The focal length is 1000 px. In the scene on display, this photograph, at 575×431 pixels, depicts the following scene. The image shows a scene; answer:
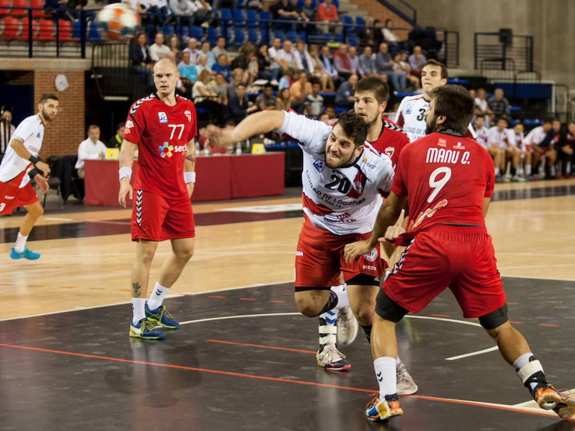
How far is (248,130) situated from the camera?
559 cm

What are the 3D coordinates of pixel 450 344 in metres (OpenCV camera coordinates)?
(1.28, 1.01, 7.88)

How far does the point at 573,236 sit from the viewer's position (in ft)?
48.7

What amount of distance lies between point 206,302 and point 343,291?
8.25 feet

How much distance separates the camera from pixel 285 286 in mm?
10805

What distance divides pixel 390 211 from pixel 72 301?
494 centimetres

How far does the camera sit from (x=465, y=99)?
5.77 metres

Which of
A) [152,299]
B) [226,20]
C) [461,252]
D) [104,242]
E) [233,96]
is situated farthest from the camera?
[226,20]

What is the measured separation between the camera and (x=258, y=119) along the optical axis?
578 cm

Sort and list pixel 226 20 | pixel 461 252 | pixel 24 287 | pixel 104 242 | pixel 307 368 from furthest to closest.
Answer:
1. pixel 226 20
2. pixel 104 242
3. pixel 24 287
4. pixel 307 368
5. pixel 461 252

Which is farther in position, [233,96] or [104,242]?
[233,96]

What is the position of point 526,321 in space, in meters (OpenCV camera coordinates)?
(2.08, 0.92, 8.74)

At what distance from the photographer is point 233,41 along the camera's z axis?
27.4 metres

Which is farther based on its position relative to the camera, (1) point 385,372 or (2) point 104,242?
(2) point 104,242

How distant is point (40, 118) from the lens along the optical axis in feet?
40.1

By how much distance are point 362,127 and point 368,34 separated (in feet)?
79.1

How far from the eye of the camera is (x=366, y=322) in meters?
6.93

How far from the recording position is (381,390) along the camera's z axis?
5.74 meters

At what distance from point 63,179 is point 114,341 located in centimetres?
1259

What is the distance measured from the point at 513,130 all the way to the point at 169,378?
21977 millimetres

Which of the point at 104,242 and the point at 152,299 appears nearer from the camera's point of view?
the point at 152,299

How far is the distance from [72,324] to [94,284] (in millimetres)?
2272

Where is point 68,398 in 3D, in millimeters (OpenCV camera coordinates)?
(-1372, 1147, 6279)
